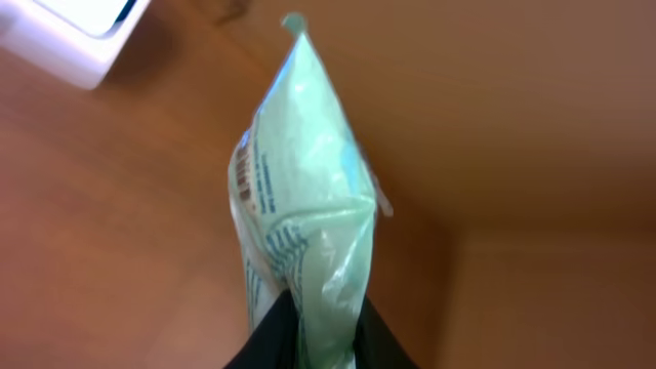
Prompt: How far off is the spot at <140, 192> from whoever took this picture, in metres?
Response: I'd estimate 0.345 m.

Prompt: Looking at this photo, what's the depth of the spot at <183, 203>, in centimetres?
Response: Approximately 37.4 cm.

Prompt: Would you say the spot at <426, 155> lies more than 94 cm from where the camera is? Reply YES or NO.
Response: NO

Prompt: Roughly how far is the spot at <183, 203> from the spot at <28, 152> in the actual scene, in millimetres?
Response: Just about 142 mm.

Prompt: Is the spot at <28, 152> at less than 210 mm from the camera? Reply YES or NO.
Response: NO

